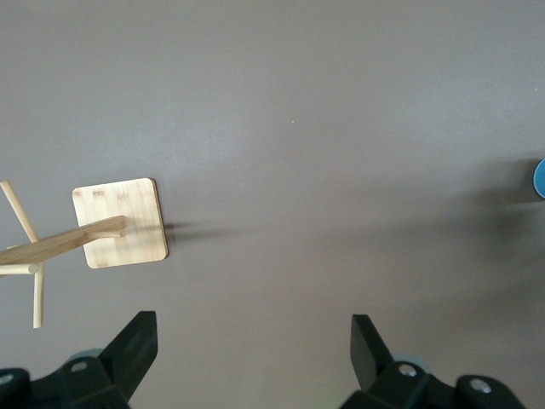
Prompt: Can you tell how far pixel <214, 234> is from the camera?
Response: 0.64 meters

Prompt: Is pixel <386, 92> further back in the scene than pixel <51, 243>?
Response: yes

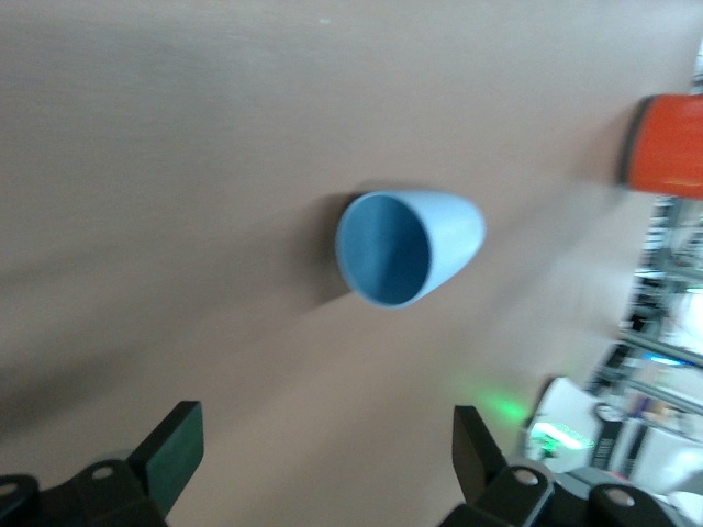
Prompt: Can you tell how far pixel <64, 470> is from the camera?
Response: 0.21 meters

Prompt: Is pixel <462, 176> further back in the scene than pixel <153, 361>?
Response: yes

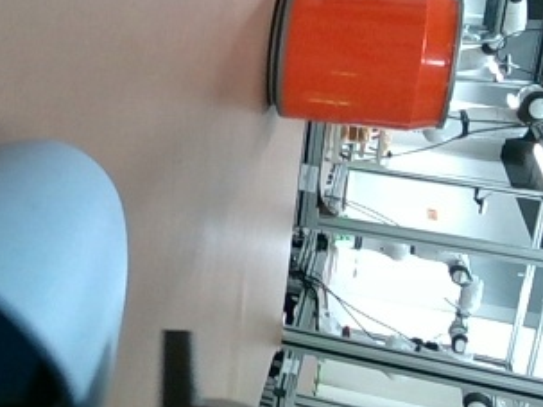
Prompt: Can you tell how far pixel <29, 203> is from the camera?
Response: 0.15 meters

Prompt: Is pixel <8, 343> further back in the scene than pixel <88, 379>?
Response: yes

